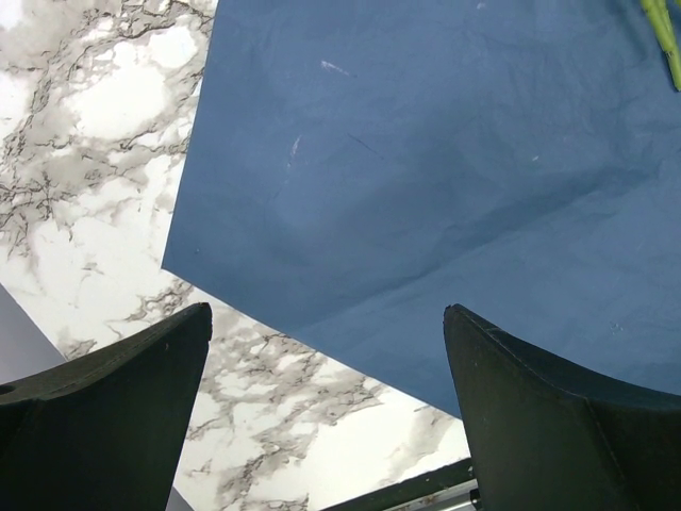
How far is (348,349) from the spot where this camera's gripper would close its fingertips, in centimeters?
16.1

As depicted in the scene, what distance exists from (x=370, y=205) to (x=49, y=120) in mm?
234

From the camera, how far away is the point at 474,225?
0.845ft

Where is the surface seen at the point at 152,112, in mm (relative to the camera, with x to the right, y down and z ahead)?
(-126, -98, 273)

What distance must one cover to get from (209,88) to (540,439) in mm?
261

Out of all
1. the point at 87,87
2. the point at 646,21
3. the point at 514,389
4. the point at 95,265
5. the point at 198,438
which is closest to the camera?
the point at 514,389

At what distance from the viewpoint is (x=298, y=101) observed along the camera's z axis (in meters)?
0.253

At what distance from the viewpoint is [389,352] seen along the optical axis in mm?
297

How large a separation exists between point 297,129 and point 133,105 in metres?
0.114

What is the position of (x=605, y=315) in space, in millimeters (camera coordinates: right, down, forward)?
(165, 35, 259)

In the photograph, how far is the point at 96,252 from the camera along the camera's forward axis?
0.317 metres

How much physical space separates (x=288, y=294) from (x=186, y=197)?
0.320ft

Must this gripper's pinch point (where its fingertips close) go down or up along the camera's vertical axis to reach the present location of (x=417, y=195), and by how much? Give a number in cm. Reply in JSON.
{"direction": "up", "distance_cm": 5.9}

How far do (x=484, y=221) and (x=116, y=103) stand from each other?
253 mm

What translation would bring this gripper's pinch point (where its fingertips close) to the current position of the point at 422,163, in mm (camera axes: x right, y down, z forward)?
(54, -77, 102)

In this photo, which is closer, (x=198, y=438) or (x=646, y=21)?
(x=646, y=21)

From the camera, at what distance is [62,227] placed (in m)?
0.315

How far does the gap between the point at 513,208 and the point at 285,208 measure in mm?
143

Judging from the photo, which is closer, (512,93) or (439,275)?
(512,93)

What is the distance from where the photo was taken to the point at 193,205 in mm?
289

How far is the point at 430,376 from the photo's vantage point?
11.71 inches

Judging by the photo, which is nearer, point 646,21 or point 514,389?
point 514,389

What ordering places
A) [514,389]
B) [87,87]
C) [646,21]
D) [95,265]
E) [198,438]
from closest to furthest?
[514,389]
[646,21]
[87,87]
[95,265]
[198,438]

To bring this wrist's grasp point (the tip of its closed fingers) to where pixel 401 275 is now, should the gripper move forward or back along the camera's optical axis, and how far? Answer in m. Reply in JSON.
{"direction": "forward", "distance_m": 0.127}

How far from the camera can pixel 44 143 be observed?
295mm

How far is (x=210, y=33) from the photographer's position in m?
0.251

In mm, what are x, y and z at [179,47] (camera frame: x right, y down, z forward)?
(-102, -133, 257)
